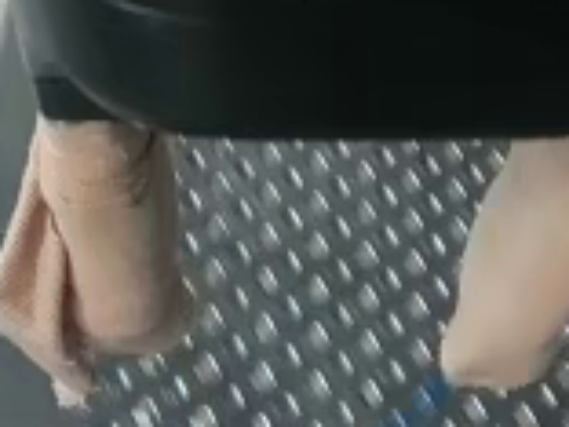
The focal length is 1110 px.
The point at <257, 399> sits 15.3 in from the camera.
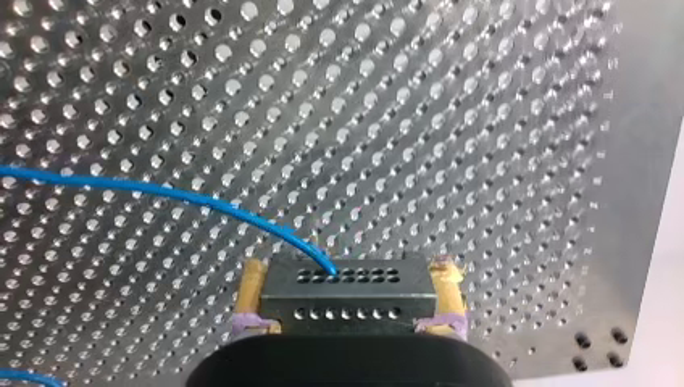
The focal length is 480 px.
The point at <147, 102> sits 11.4 in from the camera.
